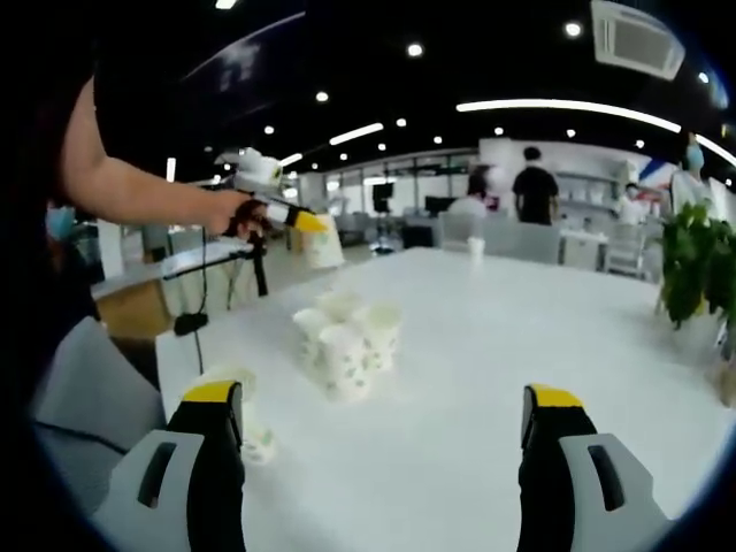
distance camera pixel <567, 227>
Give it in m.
Somewhere near 3.417 metres.
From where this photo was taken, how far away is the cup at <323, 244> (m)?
Looks like 0.385 metres.
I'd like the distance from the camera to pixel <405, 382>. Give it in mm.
305 millimetres or so.
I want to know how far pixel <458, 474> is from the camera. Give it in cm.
Its depth is about 16.3 centimetres.
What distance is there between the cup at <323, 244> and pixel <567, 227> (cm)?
approx 473.3 centimetres
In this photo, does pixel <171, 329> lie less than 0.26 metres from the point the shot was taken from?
No.
